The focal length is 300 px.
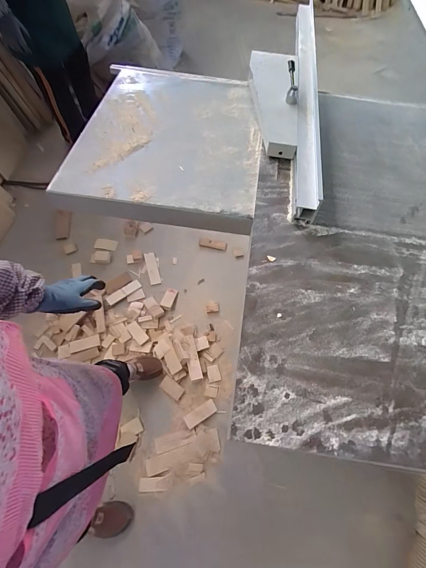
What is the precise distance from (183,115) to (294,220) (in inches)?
18.49

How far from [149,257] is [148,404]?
0.660 m

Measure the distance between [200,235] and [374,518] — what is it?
1.290m

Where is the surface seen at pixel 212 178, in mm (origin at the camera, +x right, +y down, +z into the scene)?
(1, -264, 727)

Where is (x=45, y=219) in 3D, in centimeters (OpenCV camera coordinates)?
(-83.6, -33.1, 151.9)

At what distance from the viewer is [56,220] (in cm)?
150.8

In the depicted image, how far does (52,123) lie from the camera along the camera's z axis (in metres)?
1.696

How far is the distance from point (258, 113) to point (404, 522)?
138.7cm

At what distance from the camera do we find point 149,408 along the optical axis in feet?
3.962

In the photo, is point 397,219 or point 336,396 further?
point 397,219

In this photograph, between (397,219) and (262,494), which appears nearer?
(397,219)

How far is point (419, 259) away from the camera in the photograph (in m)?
0.629

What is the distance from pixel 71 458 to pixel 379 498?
105.5 cm

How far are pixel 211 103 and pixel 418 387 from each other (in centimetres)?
87.3

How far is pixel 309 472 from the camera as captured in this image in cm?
107.8

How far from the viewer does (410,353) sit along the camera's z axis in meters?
0.535

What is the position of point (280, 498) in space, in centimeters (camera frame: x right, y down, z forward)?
(24.2, 75.8, 109.2)

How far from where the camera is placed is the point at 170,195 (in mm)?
692

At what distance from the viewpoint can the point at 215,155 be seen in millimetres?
763

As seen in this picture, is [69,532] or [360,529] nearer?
[69,532]

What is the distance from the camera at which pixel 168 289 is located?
1.406m

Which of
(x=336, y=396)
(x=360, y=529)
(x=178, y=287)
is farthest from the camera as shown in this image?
(x=178, y=287)

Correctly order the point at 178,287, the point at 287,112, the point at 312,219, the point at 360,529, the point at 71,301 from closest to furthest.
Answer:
the point at 71,301, the point at 312,219, the point at 287,112, the point at 360,529, the point at 178,287
